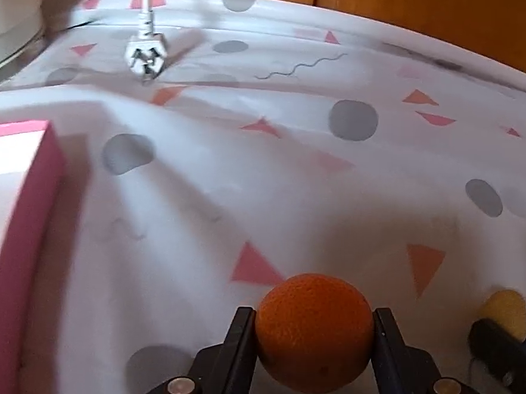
Would the orange at x=313, y=322 go between two walls 0.02 metres apart? Answer yes or no.

No.

Depth to the orange at x=313, y=322, please.

0.101 metres.

